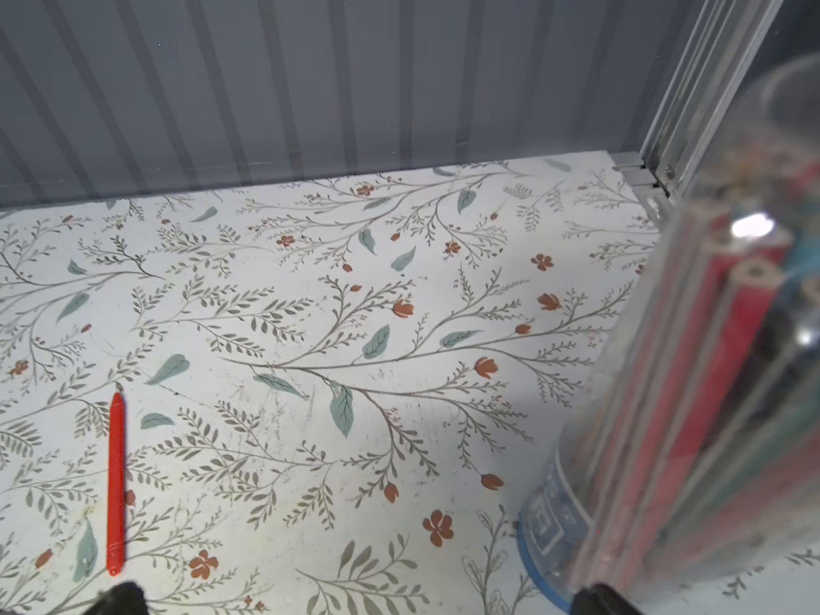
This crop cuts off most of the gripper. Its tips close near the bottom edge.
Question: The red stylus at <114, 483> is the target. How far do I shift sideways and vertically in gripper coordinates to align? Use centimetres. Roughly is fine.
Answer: 15 centimetres to the left; 9 centimetres down.

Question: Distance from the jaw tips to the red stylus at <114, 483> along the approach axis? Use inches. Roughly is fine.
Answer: 5 inches.

